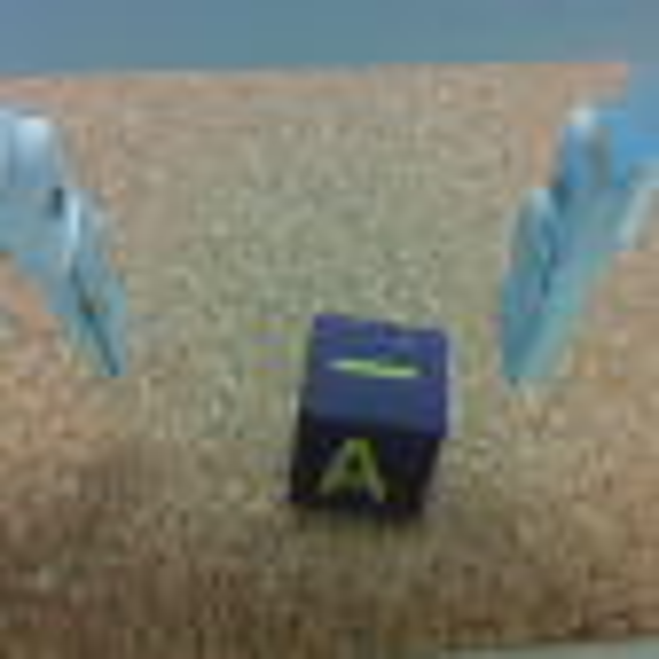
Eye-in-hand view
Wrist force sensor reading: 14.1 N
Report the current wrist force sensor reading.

The wrist force sensor reads 14.1 N.

whats closer to the camera the point at column 490, row 74 or the point at column 333, row 364

point at column 333, row 364

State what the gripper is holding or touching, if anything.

Nothing; the gripper is empty.

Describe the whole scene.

Two pale gripper fingers are spread open above a speckled brown, cork-like surface. Between them and slightly nearer the camera sits a dark purple-blue cube with a yellow line on its top and a yellow letter A on its front. A plain grey-blue area lies beyond the far edge of the surface.

The purple block at pixel column 372, row 411 — depth, in cm? Round it. Number only.

20

Which sits in front relative to the camera, the point at column 294, row 160 or the point at column 294, row 333?

point at column 294, row 333

Which has more distance from the camera: the point at column 404, row 600 or the point at column 278, row 90?

point at column 278, row 90

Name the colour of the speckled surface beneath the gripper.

Light brown or tan

